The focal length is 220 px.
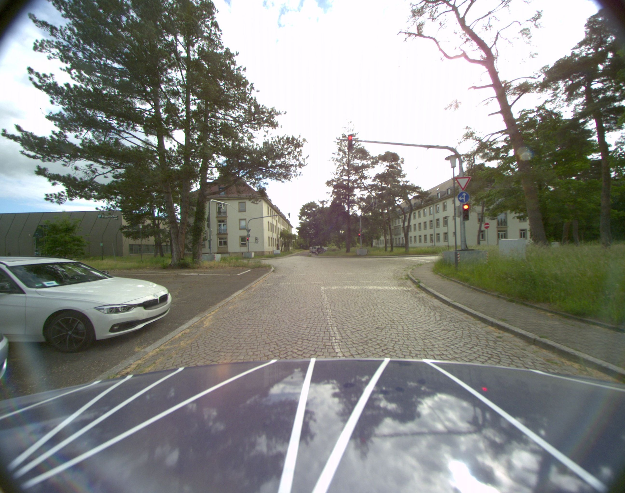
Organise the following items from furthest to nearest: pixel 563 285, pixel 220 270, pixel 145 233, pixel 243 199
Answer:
pixel 243 199 → pixel 145 233 → pixel 220 270 → pixel 563 285

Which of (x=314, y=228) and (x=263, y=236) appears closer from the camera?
(x=263, y=236)

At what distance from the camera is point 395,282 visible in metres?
10.1

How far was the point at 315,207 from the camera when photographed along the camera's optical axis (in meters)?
53.8

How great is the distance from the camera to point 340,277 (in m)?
11.5

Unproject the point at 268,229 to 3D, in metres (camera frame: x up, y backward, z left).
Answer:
(4.32, -47.88, 9.97)

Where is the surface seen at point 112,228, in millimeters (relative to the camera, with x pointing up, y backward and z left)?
(4042, -44190, 40467)

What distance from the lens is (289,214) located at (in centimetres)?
3479

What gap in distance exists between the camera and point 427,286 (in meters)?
8.46

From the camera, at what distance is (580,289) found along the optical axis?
4.59 meters

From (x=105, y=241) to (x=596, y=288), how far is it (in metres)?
62.2

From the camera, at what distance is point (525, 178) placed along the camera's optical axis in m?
11.8

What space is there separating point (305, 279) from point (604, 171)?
2121cm

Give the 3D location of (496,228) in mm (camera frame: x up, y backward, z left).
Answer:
(4200, -44437, -37069)

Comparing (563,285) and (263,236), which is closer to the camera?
(563,285)

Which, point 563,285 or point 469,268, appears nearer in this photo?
point 563,285

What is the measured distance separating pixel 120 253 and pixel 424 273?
182 feet

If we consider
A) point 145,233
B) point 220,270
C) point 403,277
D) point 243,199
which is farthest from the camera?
point 243,199

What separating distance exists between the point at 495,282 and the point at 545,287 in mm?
1461

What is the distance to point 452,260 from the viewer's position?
1108cm

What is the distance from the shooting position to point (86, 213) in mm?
44273

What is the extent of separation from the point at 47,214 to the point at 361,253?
62.4m

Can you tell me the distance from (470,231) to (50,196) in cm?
5652
